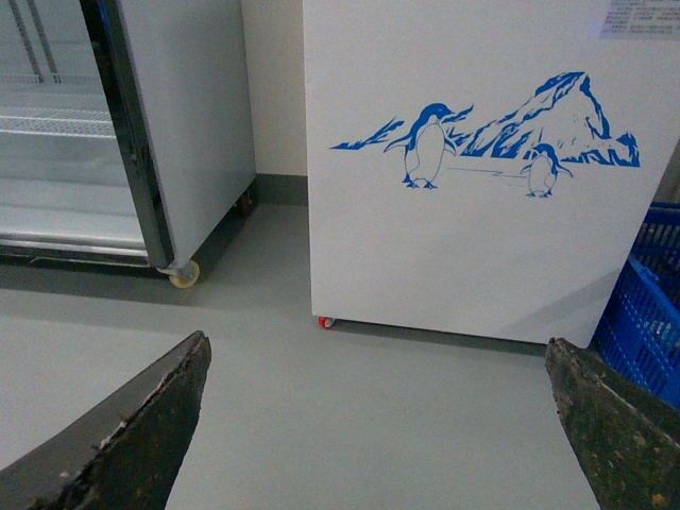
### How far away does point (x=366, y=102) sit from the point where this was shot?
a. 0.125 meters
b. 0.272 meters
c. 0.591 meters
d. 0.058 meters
c

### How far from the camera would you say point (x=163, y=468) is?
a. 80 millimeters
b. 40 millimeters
a

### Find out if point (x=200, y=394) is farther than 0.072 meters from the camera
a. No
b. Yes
b

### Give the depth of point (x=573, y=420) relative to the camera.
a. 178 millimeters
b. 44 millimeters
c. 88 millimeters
c

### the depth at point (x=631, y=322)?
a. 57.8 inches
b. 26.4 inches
b

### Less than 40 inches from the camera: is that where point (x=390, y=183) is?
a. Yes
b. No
a

